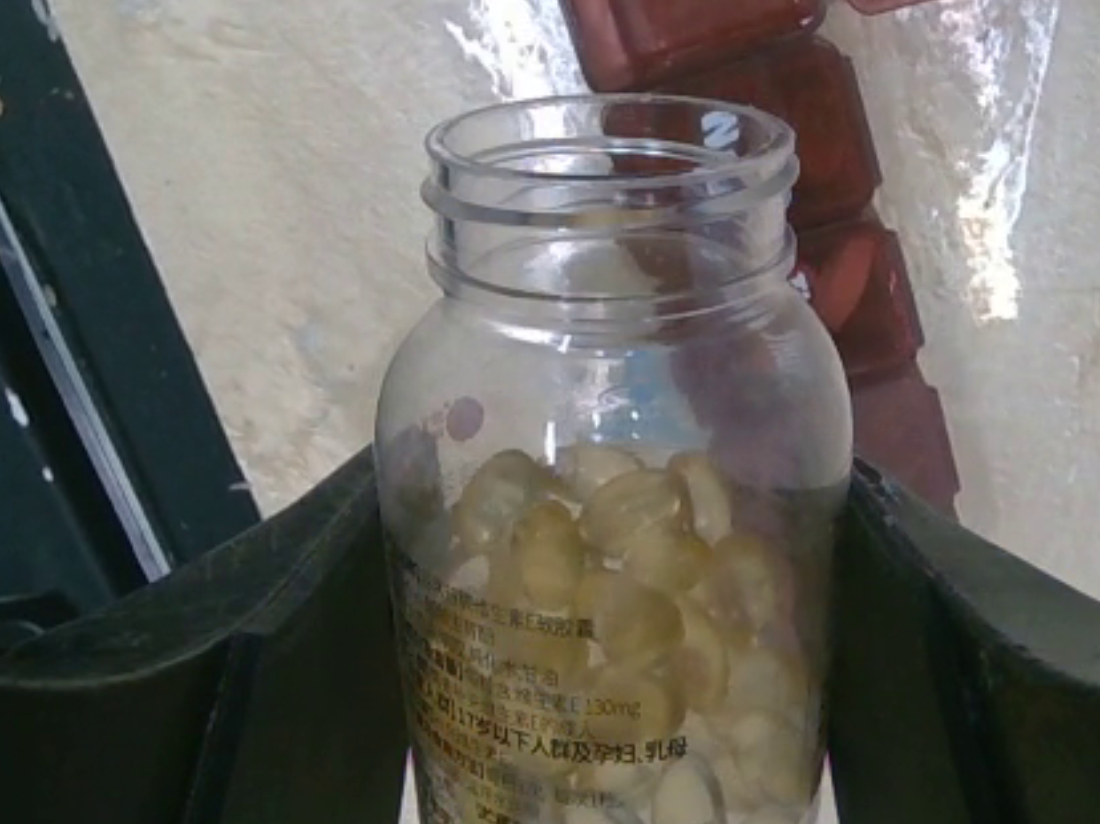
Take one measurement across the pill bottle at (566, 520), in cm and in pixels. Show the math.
Actual size ≈ 4.6 cm
Opposite edges: (386, 520), (832, 520)
Size in the image = 832 - 386 = 446 px
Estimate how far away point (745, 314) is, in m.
0.100
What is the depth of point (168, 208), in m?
0.203
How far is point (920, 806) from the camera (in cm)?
8.9
